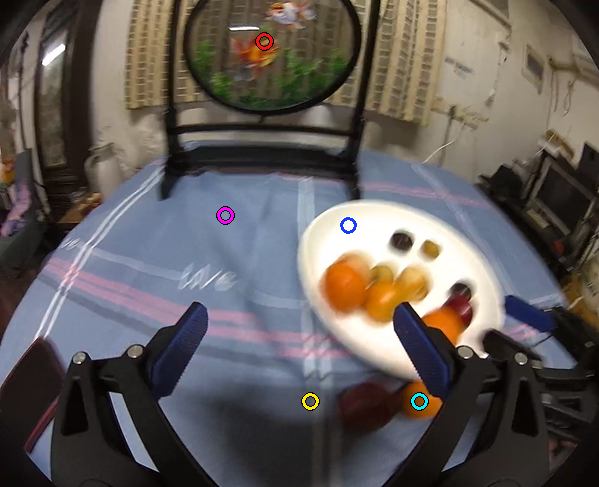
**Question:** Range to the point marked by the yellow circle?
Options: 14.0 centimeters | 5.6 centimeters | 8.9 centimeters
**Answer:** 14.0 centimeters

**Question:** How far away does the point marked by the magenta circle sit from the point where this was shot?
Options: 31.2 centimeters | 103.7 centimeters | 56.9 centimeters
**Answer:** 31.2 centimeters

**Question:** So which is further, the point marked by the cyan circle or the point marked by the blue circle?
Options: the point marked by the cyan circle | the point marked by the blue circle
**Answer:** the point marked by the blue circle

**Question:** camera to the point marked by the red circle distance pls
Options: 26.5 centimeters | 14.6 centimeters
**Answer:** 26.5 centimeters

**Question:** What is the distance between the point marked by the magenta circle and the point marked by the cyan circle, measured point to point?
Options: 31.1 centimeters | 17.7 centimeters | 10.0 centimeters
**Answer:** 31.1 centimeters

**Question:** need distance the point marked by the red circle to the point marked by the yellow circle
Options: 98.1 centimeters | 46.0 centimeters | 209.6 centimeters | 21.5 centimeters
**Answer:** 46.0 centimeters

